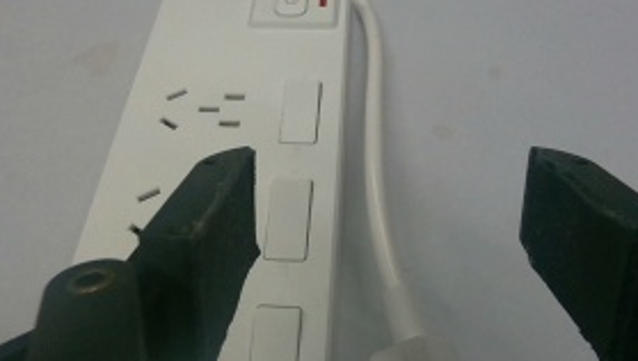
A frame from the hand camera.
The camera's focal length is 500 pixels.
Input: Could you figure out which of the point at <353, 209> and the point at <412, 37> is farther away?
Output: the point at <412, 37>
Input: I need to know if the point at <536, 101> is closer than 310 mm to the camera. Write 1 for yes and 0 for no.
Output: 1
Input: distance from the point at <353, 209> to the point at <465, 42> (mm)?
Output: 103 mm
